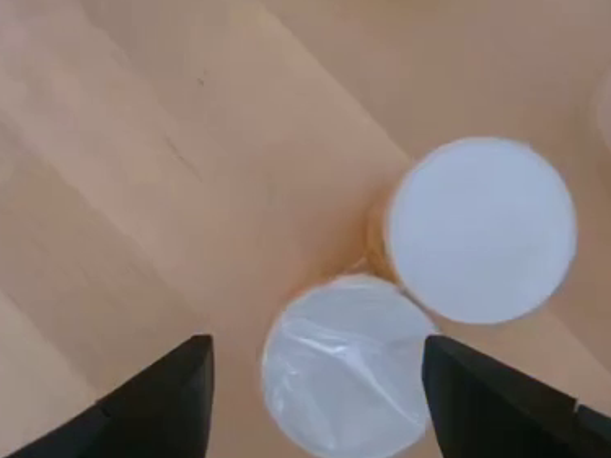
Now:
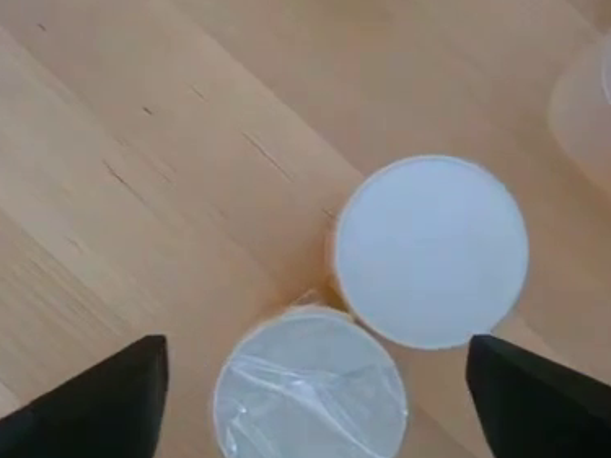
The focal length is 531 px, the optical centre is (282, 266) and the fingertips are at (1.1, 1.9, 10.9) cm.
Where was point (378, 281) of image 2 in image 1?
[429, 256]
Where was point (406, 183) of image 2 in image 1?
[463, 164]
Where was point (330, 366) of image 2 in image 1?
[376, 334]
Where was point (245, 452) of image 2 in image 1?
[291, 410]
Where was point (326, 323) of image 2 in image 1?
[374, 293]
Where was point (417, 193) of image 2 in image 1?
[473, 175]
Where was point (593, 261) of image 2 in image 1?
out of view
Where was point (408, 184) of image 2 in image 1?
[465, 166]
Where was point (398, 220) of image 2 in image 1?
[452, 200]
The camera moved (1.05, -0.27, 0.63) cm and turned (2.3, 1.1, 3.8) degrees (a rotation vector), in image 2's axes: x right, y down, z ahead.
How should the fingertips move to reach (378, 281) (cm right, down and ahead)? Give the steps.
Same point in image 1: (429, 256)
Lens distortion: small
With the camera's turn undone = (429, 256) rotated by (-2.3, -1.1, -3.8) degrees = (418, 268)
Shift in x = 418 - 378 = 40 px
Pixels from centre = 418 - 282 = 136 px
Depth = (focal length * move right - pixels from centre * move ahead) / shift = (531 * 1.05 - 136 * 0.63) / 40 = (557.55 - 85.68) / 40 = 471.87 / 40 = 11.8 cm
Right of the camera = (x - centre x) * depth / focal length = (378 - 282) * 11.8 / 531 = 2.1 cm
Down from the camera = (y - centre y) * depth / focal length = (281 - 266) * 11.8 / 531 = 0.3 cm
From the fingertips = (right, down, depth) - fingertips = (2.1, 0.3, 11.8) - (1.1, 1.9, 10.9) = (1.0, -1.6, 0.9) cm
Between the fingers? maybe
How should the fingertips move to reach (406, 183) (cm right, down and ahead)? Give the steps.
Same point in image 1: (463, 164)
Lens distortion: small
With the camera's turn undone = (463, 164) rotated by (-2.3, -1.1, -3.8) degrees = (444, 175)
Shift in x = 444 - 406 = 38 px
Pixels from centre = 444 - 282 = 162 px
Depth = (focal length * move right - pixels from centre * move ahead) / shift = (531 * 1.05 - 162 * 0.63) / 38 = (557.55 - 102.06) / 38 = 455.49 / 38 = 12.0 cm
Right of the camera = (x - centre x) * depth / focal length = (406 - 282) * 12.0 / 531 = 2.8 cm
Down from the camera = (y - centre y) * depth / focal length = (183 - 266) * 12.0 / 531 = -1.9 cm
From the fingertips = (right, down, depth) - fingertips = (2.8, -1.9, 12.0) - (1.1, 1.9, 10.9) = (1.7, -3.8, 1.1) cm
Between the fingers? no
